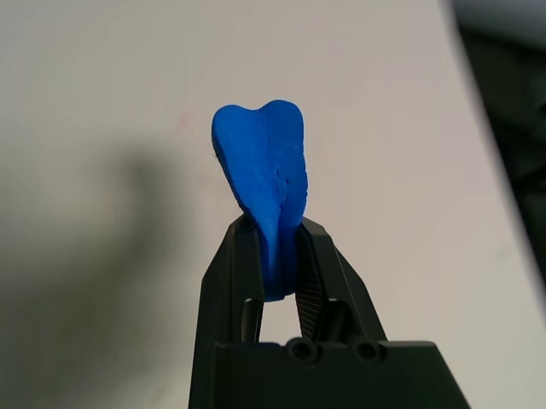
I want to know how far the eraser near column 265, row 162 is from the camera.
117 mm
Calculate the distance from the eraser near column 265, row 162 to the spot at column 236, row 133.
14 mm
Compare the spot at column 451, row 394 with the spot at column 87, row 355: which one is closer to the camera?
the spot at column 451, row 394
